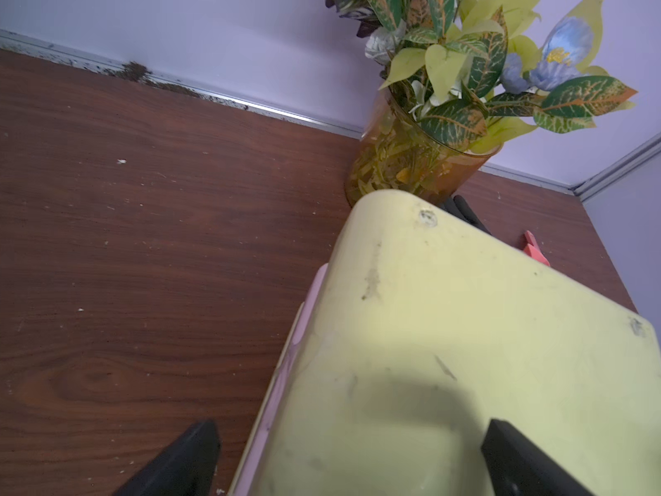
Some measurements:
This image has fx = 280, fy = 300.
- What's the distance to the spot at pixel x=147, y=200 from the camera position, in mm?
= 349
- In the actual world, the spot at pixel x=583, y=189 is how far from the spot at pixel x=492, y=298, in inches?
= 32.4
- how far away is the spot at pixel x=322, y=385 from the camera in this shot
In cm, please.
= 8.4
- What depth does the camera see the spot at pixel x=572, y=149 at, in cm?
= 59.9
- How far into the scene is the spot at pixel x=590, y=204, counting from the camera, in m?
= 0.685
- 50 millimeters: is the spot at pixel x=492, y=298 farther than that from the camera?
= yes
